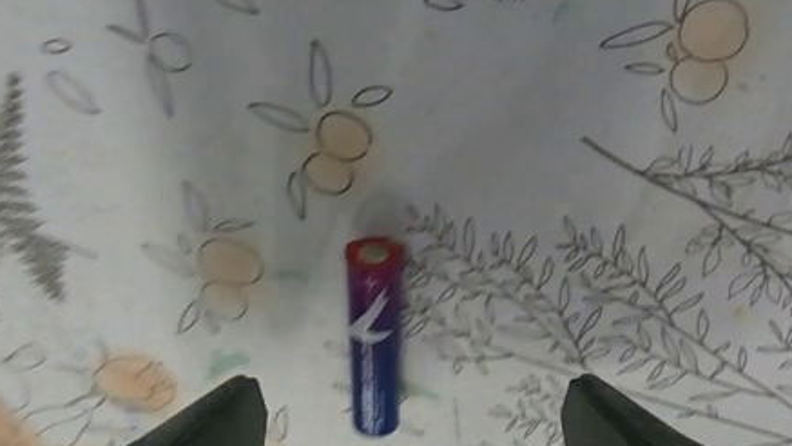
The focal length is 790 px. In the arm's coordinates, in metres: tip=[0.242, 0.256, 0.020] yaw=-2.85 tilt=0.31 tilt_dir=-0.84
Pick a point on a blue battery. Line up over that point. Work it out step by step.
Blue battery: at (374, 256)
Where the gripper would land: (422, 350)
Gap right in the image ≈ -0.009 m
Gap up in the image ≈ 0.023 m
Image right, in the arm's axes = (cos(yaw), sin(yaw)) = (cos(-2.85), sin(-2.85)) = (-0.958, -0.287)
Image up, in the arm's axes = (-sin(yaw), cos(yaw)) = (0.287, -0.958)
Move = gap right · image right + gap up · image up = -0.009 · (-0.958, -0.287) + 0.023 · (0.287, -0.958) = (0.015, -0.019) m
Target = tip + move = (0.242, 0.256) + (0.015, -0.019) = (0.257, 0.237) m
Distance to move = √(0.015² + (-0.019)²) = 0.024 m
Lined up to begin with (within 0.02 m)? 0.024 ≥ 0.02, so no
